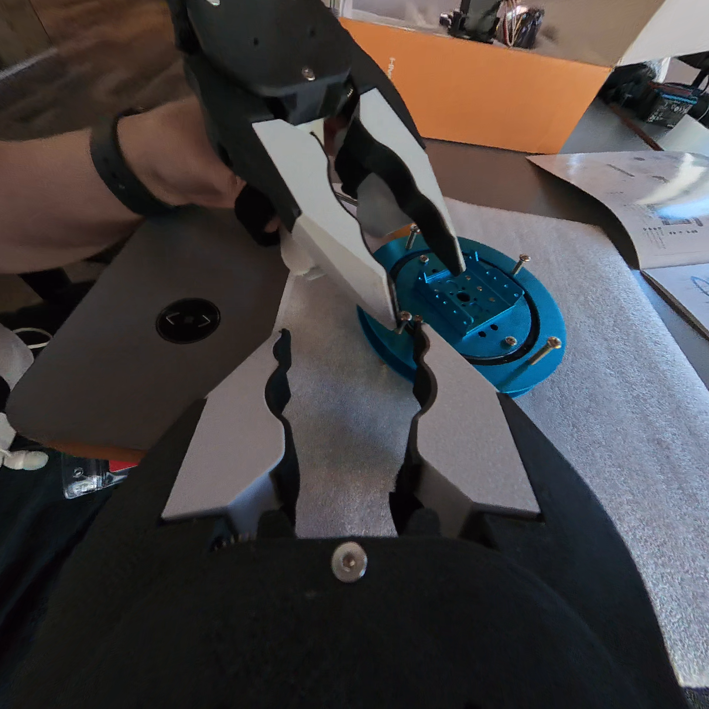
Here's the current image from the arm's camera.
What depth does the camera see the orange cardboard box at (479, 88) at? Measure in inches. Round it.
It's 13 in away.

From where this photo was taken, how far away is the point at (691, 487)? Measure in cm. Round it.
It's 15 cm away.

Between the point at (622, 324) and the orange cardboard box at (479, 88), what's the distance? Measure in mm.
Around 288 mm, point to point.

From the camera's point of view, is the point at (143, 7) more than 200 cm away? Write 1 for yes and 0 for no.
1

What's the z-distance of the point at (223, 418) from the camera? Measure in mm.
Looks like 84 mm.

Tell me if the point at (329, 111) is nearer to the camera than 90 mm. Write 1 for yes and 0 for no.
0

